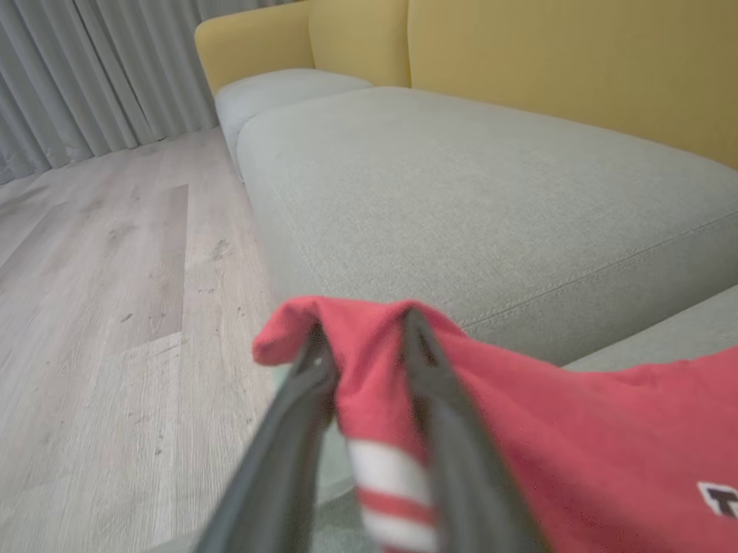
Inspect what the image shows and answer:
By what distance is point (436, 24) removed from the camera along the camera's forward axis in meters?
1.035

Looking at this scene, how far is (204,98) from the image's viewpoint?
9.187ft

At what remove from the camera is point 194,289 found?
102.7 cm

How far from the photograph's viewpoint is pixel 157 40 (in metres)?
2.537

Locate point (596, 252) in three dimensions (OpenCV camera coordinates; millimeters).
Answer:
(214, -23, 351)

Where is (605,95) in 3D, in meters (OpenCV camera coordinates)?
(0.400, -0.307, 0.632)

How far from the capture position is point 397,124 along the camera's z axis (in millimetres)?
713

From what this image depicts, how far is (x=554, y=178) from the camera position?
0.435 m

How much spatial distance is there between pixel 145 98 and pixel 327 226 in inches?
115.71

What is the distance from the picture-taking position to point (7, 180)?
2.536 meters

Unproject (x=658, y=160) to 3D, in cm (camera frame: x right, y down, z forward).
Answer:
(36.6, -14.8, 46.8)

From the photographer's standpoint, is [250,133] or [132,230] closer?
[250,133]

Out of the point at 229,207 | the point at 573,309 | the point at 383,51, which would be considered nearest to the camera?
the point at 573,309

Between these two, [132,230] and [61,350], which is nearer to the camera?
[61,350]

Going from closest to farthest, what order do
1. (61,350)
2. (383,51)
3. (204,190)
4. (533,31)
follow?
1. (533,31)
2. (61,350)
3. (383,51)
4. (204,190)

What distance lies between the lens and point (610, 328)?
34.1cm

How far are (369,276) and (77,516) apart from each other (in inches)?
24.11

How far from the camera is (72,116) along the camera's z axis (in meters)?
2.537

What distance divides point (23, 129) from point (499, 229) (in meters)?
3.355

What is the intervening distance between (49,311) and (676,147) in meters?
1.491

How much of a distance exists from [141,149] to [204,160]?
2.894 feet

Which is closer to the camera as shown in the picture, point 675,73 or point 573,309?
point 573,309

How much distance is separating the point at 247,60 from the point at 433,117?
1.817 meters
